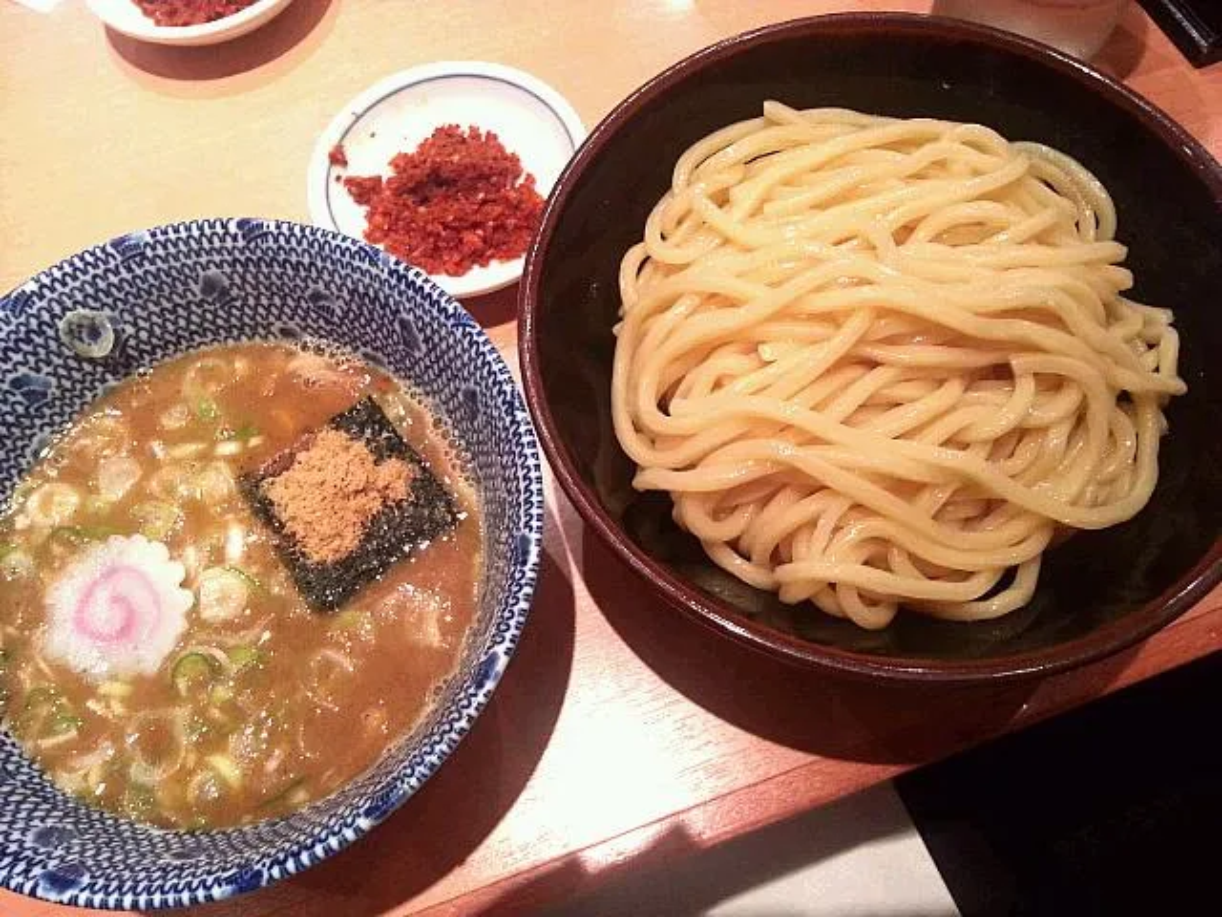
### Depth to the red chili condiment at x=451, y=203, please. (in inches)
Somewhere near 20.4 in.

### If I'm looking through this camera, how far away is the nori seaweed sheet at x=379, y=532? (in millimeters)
The nori seaweed sheet at x=379, y=532 sits about 422 mm away.

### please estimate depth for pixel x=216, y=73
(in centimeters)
Approximately 56.1 cm.

